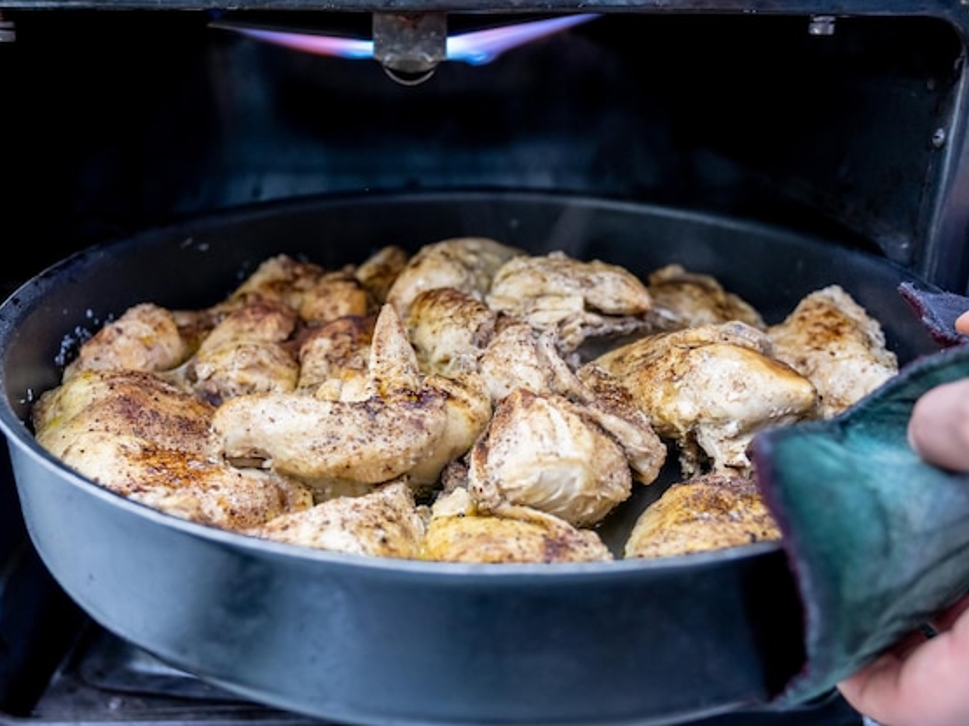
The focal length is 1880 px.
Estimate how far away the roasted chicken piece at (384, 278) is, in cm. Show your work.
Edge pixels: (364, 289), (407, 254)
Real span: about 2.8 cm
Span in the image = sqrt((407 - 364)^2 + (289 - 254)^2) = 55 px
Depth = focal length * real span / span in the image = 1880 * 2.8 / 55 = 95.7 cm
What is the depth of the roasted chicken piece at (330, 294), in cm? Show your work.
Edge pixels: (299, 303), (370, 303)
Real span: about 3.4 cm
Span in the image = 370 - 299 = 71 px
Depth = focal length * real span / span in the image = 1880 * 3.4 / 71 = 90.0 cm
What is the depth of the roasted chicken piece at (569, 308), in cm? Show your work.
Edge pixels: (485, 300), (652, 301)
Real span: about 7.7 cm
Span in the image = sqrt((652 - 485)^2 + (301 - 300)^2) = 167 px
Depth = focal length * real span / span in the image = 1880 * 7.7 / 167 = 86.7 cm
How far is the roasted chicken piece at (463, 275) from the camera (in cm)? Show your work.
Edge pixels: (395, 280), (517, 255)
Real span: about 6.0 cm
Span in the image = sqrt((517 - 395)^2 + (280 - 255)^2) = 125 px
Depth = focal length * real span / span in the image = 1880 * 6.0 / 125 = 90.2 cm
